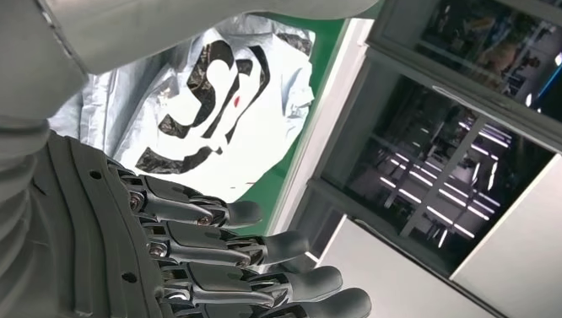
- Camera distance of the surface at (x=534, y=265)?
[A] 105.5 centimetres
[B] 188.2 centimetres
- [B]
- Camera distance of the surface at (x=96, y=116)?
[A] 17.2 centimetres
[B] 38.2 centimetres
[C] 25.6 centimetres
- [C]
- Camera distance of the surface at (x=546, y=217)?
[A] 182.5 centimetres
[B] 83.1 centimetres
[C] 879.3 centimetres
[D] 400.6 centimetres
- [A]
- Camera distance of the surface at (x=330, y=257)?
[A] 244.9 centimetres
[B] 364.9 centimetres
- [A]
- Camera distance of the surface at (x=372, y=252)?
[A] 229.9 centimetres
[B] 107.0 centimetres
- [A]
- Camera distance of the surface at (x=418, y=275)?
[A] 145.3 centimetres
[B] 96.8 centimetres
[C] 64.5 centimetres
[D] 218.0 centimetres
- [D]
